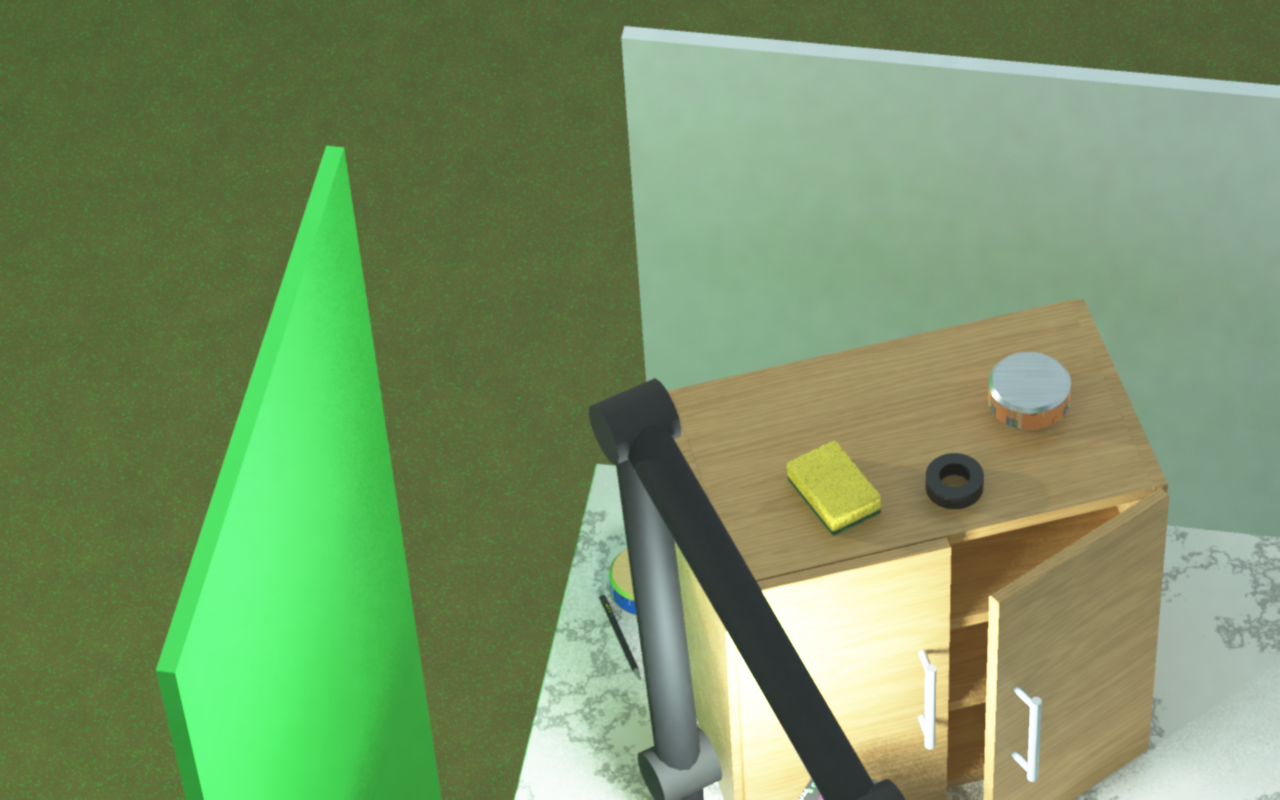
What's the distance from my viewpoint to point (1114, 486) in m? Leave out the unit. 4.0
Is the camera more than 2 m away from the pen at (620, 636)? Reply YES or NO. YES
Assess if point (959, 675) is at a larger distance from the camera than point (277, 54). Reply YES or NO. NO
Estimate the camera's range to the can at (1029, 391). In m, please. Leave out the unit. 4.1
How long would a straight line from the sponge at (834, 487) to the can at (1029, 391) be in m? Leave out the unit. 0.2
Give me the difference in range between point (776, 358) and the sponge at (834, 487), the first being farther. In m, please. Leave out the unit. 1.0
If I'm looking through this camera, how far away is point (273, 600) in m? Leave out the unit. 4.2
